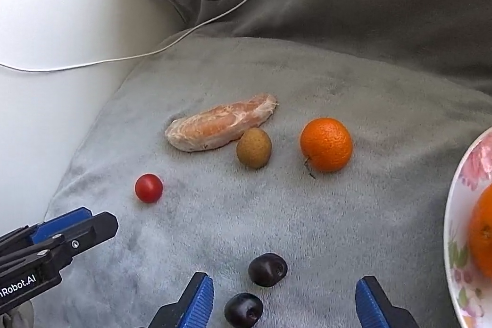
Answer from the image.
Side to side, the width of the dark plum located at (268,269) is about 2 centimeters.
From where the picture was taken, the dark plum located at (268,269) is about 17 centimeters away.
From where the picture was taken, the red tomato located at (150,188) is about 23 centimeters away.
